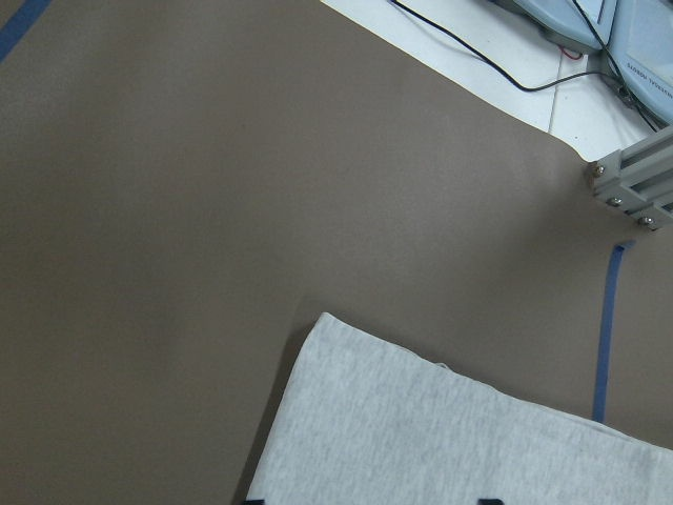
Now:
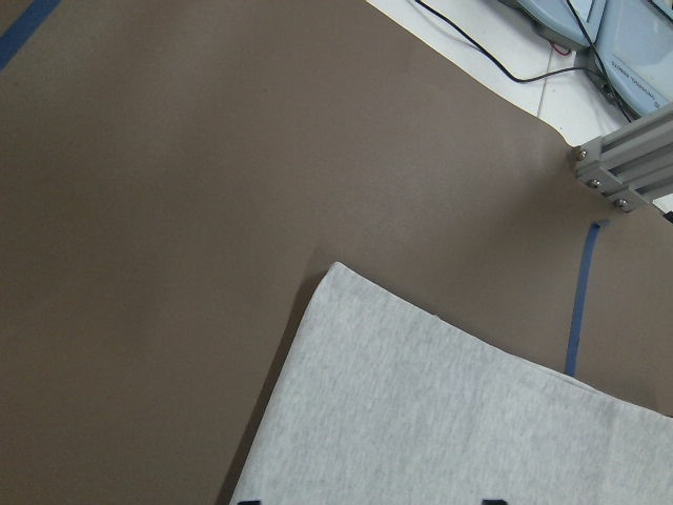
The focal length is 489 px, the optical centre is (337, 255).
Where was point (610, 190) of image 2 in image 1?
[633, 208]
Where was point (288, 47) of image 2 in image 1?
[267, 76]
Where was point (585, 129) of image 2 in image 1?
[602, 137]
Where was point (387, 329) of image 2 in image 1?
[386, 384]
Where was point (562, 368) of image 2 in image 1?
[589, 412]
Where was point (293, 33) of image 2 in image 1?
[273, 60]
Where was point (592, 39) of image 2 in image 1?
[604, 41]
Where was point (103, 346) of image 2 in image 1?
[60, 428]
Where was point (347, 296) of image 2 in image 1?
[339, 350]
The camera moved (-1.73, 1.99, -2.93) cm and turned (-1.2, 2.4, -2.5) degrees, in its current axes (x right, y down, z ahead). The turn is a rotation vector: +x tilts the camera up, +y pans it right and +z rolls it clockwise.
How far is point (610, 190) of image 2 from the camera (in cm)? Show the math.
Same point in image 1: (633, 208)
Lens distortion: small
Without the rotation = (633, 208) rotated by (1.2, -2.4, 2.5) degrees = (608, 211)
Disparity in y = 211 - 190 = 21 px
Pixels from centre = 211 - 255 = -44 px
Depth = (focal length * move down - pixels from centre * move ahead) / disparity = (489 * 1.99 - (-44) * (-2.93)) / 21 = (973.11 - 128.92) / 21 = 844.19 / 21 = 40.2 cm
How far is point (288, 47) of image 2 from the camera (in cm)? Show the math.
Same point in image 1: (267, 76)
Lens distortion: small
Without the rotation = (267, 76) rotated by (1.2, -2.4, 2.5) degrees = (254, 60)
Disparity in x = 254 - 288 = -34 px
Pixels from centre = 254 - 337 = -83 px
Depth = (focal length * move right - pixels from centre * move ahead) / disparity = (489 * (-1.73) - (-83) * (-2.93)) / (-34) = (-845.97 - 243.19) / (-34) = -1089.16 / (-34) = 32.0 cm
